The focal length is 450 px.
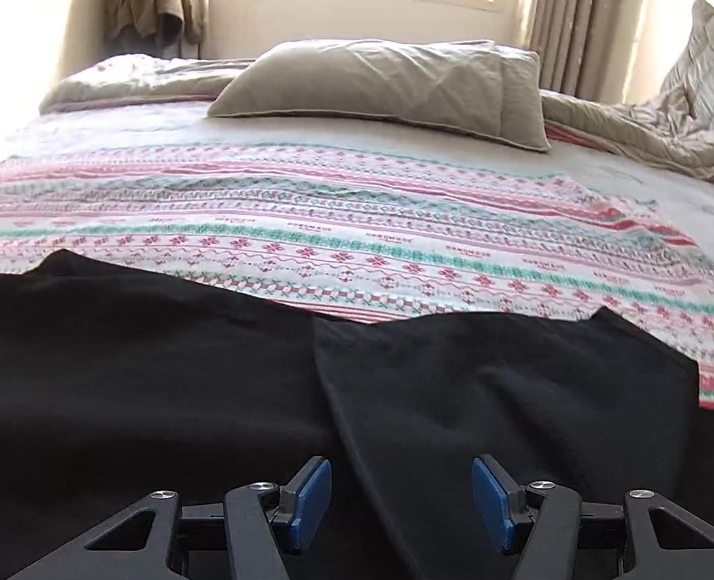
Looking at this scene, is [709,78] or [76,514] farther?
[709,78]

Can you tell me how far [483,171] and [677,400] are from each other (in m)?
0.431

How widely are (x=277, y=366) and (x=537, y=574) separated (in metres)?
0.188

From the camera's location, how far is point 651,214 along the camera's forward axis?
52.5 cm

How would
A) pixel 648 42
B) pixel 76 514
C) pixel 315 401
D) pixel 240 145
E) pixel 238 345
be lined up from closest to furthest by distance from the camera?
pixel 76 514 < pixel 315 401 < pixel 238 345 < pixel 240 145 < pixel 648 42

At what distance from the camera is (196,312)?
0.263 m

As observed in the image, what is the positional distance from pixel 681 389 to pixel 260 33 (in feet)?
8.148

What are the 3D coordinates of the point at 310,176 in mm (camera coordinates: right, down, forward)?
(-54, -129, 503)

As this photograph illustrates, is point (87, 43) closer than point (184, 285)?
No

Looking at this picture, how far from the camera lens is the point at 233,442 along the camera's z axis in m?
0.177

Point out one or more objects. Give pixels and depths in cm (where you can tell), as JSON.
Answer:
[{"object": "rumpled sheet", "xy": [658, 131]}, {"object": "blanket", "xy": [340, 240], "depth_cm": 36.9}, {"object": "pants", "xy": [157, 393], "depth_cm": 20.5}, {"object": "pillow", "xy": [389, 82], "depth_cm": 76.7}]

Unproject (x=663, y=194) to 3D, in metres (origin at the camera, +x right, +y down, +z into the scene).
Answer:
(0.531, -0.191, 0.657)

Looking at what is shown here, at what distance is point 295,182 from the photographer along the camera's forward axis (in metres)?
0.472

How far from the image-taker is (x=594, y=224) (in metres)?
0.460

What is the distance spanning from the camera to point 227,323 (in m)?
0.256

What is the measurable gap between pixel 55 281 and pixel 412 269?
264 mm

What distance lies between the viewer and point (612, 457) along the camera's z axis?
186mm

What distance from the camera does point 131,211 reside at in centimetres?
41.4
